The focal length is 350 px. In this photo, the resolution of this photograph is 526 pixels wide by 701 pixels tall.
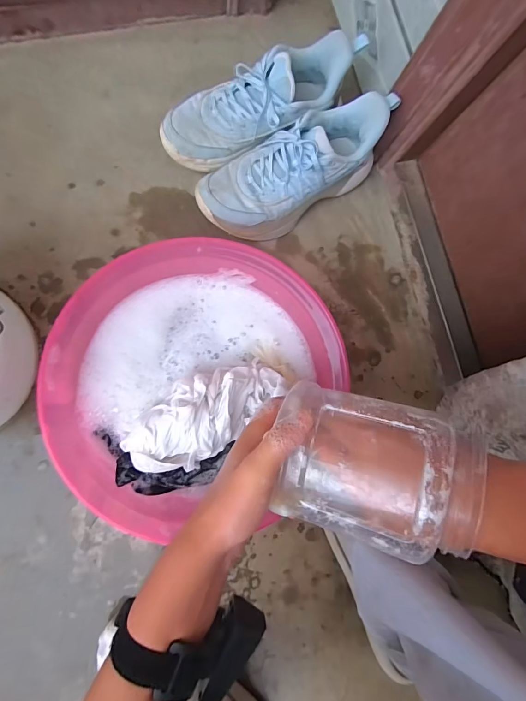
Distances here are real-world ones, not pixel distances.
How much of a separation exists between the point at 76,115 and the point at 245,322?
1.260ft

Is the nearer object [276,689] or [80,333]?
[80,333]

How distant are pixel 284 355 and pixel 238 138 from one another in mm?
310

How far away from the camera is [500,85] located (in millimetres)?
393

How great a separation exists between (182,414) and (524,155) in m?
0.476

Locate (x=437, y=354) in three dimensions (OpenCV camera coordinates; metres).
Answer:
(0.281, 0.007, 0.572)

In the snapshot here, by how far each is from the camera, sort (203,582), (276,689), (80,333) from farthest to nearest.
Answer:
(276,689) > (80,333) > (203,582)

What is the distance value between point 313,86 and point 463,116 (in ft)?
0.722

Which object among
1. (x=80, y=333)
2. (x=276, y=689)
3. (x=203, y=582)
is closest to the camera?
(x=203, y=582)

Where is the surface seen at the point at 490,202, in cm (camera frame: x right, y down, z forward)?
(28.7, -18.7, 44.8)

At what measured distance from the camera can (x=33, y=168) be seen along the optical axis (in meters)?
0.497

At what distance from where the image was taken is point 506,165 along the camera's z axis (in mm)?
414

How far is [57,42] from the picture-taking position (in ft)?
1.634

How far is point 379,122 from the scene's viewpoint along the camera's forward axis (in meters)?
0.461

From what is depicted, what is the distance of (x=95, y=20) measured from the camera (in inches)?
19.78

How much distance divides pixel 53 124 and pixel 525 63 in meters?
0.580

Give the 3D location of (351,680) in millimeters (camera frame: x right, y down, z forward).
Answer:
(130, 485, 522)

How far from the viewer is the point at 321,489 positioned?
25.9cm

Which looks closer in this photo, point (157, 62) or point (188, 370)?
point (188, 370)

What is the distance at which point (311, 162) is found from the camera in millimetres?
465

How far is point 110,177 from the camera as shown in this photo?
51.1cm

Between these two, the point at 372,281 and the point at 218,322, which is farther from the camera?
the point at 372,281

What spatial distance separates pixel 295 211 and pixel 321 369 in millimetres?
242
